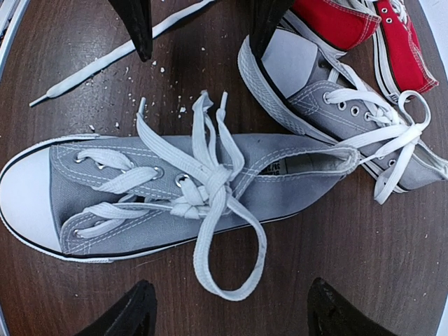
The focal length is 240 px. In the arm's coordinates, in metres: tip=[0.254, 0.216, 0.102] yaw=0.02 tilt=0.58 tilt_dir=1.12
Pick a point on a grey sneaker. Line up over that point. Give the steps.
Grey sneaker: pixel (103, 199)
Going straight down, the gripper lands at: (197, 246)
Offset right in the picture ≈ -0.062 m
Offset up in the picture ≈ 0.040 m
Picture right, in the arm's axes = (cos(yaw), sin(yaw)) = (cos(0.02), sin(0.02)) = (1.000, 0.020)
Picture up, in the arm's axes = (-sin(yaw), cos(yaw)) = (-0.020, 1.000)
Move = offset right × picture right + offset up × picture up = -0.062 × (1.000, 0.020) + 0.040 × (-0.020, 1.000) = (-0.063, 0.039) m
Target = tip + move = (0.254, 0.216) + (-0.063, 0.039) = (0.191, 0.255) m
Length of the move = √((-0.063)² + 0.039²) = 0.074 m
Lined up before the move (within 0.02 m)? 0.074 ≥ 0.02, so no
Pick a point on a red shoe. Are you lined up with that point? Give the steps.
Red shoe: pixel (334, 26)
Going straight down, the gripper lands at: (197, 246)
Offset right in the picture ≈ 0.121 m
Offset up in the picture ≈ 0.198 m
Picture right, in the arm's axes = (cos(yaw), sin(yaw)) = (cos(0.02), sin(0.02)) = (1.000, 0.020)
Picture up, in the arm's axes = (-sin(yaw), cos(yaw)) = (-0.020, 1.000)
Move = offset right × picture right + offset up × picture up = 0.121 × (1.000, 0.020) + 0.198 × (-0.020, 1.000) = (0.117, 0.200) m
Target = tip + move = (0.254, 0.216) + (0.117, 0.200) = (0.371, 0.416) m
Length of the move = √(0.117² + 0.200²) = 0.232 m
Lined up (within 0.02 m)? 0.232 ≥ 0.02, so no
